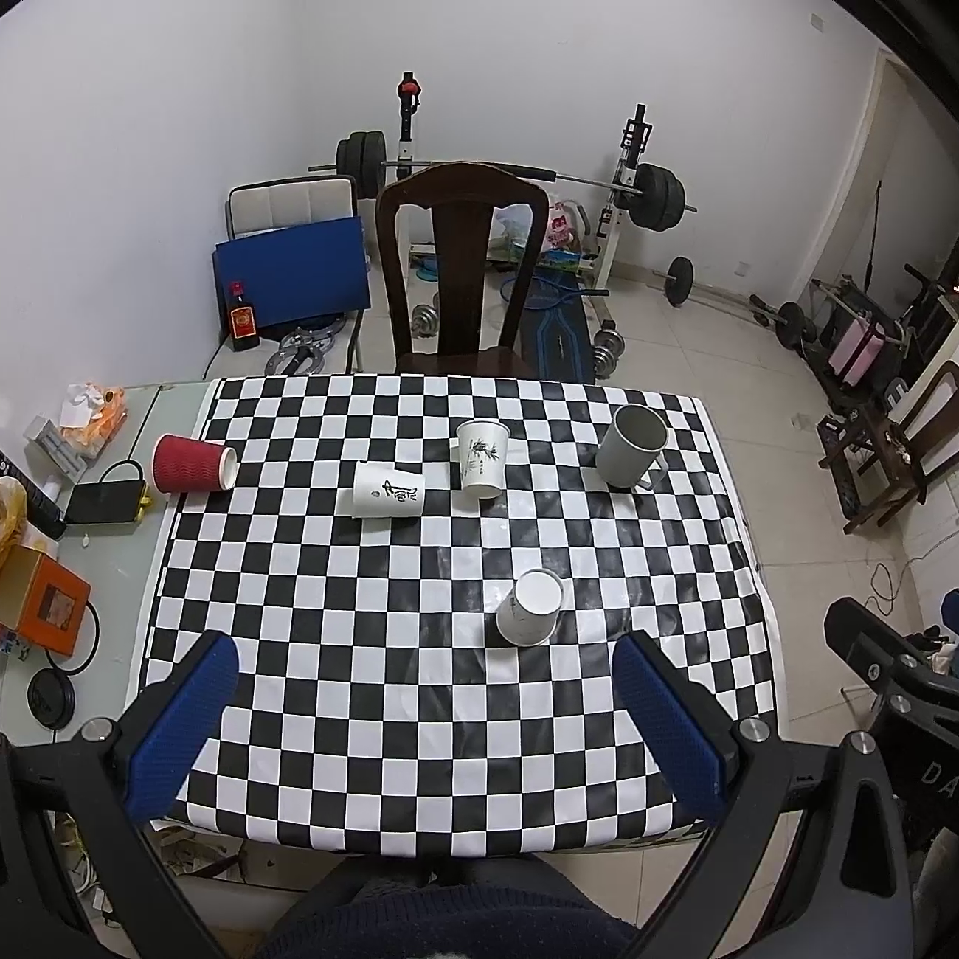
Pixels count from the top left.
Q: Should someone behind the camera, looking the same way, grab the red cup at pixel (x=188, y=464) with their left or right hand if they want to reach across their body?
(1) right
(2) left
A: (1)
Q: In a copy of this image mirrored left-to-right, is the red cup at pixel (x=188, y=464) to the right or left of the white paper cup at pixel (x=483, y=441)?
(1) left
(2) right
A: (2)
